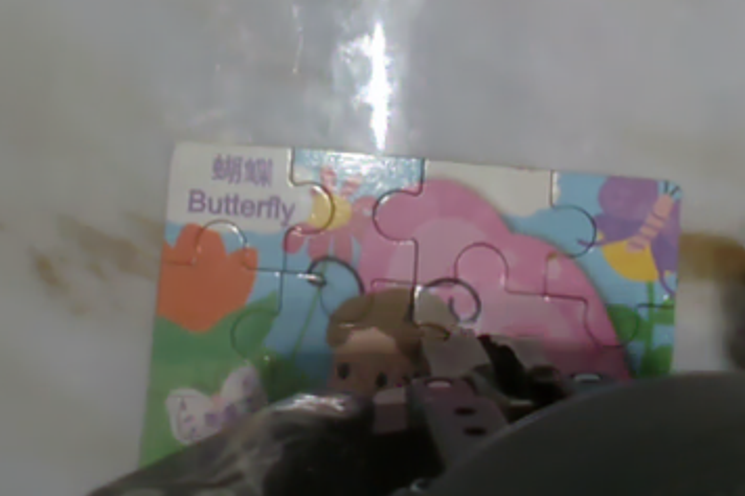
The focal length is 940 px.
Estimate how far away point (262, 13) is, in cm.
23.1
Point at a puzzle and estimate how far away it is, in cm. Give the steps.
Position in the image: (340, 252)
Edges: (158, 302), (672, 330)
Size in pixels = sqrt((672 - 158)^2 + (330 - 302)^2) = 515 px
Actual size ≈ 12.0 cm
Depth = focal length * actual size / size in pixels = 940 * 12.0 / 515 = 21.9 cm
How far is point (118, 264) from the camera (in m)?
0.226
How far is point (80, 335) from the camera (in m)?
0.225
